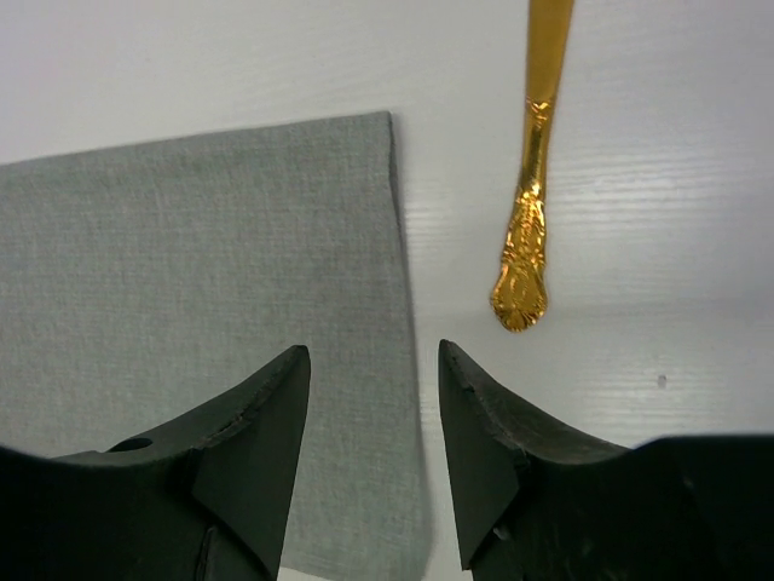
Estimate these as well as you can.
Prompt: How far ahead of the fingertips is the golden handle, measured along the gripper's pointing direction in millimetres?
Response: around 61 millimeters

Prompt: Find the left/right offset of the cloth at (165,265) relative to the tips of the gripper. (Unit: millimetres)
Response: 124 millimeters left

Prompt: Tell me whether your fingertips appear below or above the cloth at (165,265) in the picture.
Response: below

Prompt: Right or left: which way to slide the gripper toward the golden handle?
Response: right

